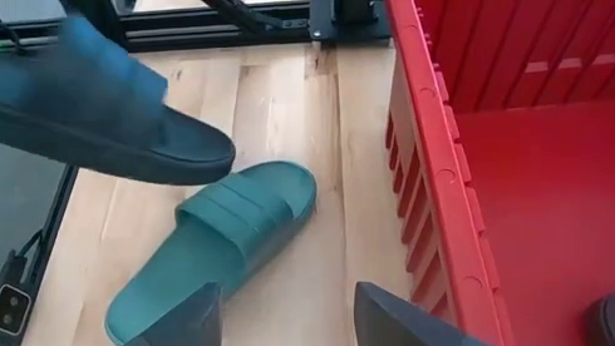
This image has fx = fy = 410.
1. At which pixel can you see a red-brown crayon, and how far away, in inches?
This photo doesn't show any red-brown crayon.
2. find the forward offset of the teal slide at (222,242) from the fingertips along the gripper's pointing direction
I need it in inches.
10.7 in
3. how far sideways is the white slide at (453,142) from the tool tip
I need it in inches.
I can't answer that: there isn't a white slide in the photo.
